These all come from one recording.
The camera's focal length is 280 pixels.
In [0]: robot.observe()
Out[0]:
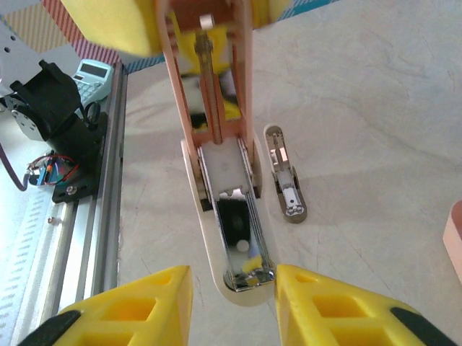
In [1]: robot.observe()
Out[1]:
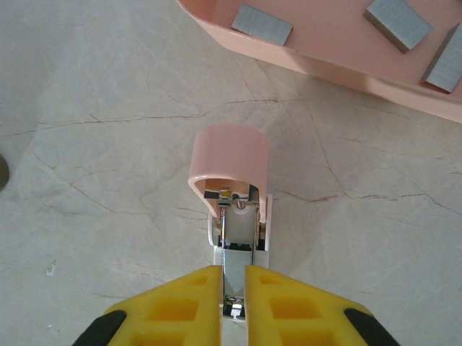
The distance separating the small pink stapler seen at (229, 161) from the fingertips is 0.04 m.
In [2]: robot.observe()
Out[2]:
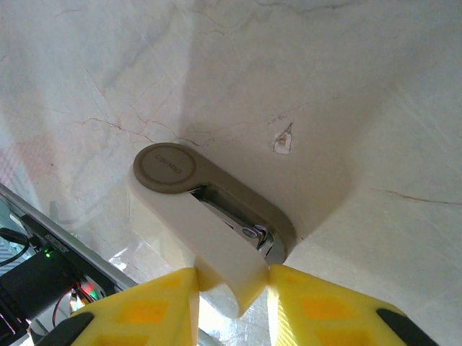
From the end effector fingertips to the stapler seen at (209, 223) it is 0.02 m.
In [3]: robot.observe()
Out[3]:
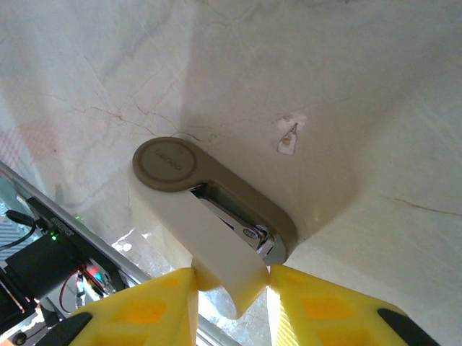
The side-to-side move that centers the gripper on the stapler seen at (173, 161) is 0.02 m to the left.
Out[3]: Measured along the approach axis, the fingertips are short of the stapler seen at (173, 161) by 0.03 m.
